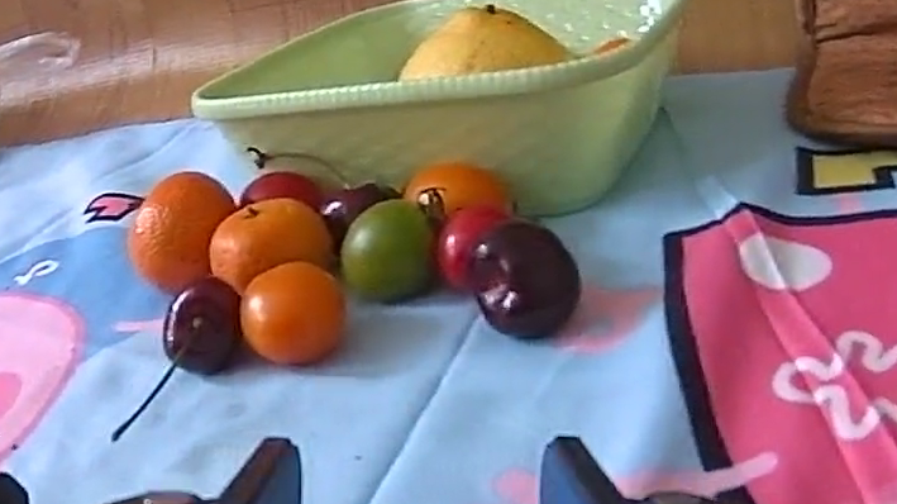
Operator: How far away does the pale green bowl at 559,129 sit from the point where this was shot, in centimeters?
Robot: Approx. 28.0 centimeters
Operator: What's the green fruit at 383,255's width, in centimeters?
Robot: Approx. 2.6 centimeters
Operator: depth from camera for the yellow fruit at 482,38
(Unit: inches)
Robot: Approx. 11.8 inches
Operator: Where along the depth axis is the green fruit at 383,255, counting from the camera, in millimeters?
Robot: Approx. 263 millimeters
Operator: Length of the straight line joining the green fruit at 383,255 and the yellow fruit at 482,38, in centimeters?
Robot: Approx. 8.4 centimeters
